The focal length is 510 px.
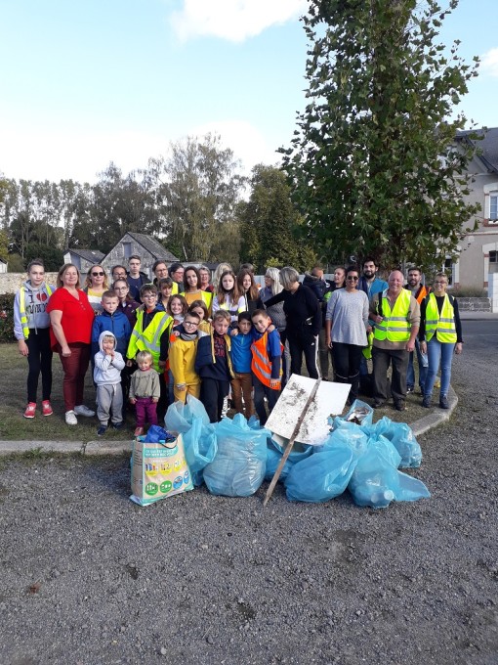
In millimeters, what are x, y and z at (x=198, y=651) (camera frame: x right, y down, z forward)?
(-235, 1489, 2385)

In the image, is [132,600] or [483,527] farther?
[483,527]

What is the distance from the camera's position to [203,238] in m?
44.4

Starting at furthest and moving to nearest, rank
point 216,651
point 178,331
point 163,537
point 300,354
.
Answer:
point 300,354 → point 178,331 → point 163,537 → point 216,651

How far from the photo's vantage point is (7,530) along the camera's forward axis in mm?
3477

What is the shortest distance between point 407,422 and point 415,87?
4.24m

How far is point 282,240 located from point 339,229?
100ft

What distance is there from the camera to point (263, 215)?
137 ft

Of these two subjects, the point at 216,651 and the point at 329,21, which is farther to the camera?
the point at 329,21

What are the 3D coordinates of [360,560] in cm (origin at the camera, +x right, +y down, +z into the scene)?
(69, 140, 314)

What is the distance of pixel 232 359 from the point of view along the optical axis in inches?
216

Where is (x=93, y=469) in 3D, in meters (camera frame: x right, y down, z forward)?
(-1.38, 1.21, 4.52)

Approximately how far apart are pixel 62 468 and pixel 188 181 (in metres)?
41.7

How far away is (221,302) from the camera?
5.91 m

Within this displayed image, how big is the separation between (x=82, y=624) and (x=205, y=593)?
648 millimetres

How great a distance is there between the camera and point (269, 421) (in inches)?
177

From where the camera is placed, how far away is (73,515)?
3.69 meters

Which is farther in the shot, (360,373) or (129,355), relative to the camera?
(360,373)

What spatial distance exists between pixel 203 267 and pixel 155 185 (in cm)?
4497

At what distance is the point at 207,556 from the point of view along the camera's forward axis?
3176 millimetres

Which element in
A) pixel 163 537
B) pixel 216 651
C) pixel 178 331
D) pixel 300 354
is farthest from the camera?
pixel 300 354

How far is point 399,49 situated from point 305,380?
4.44 m

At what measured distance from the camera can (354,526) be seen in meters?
3.54
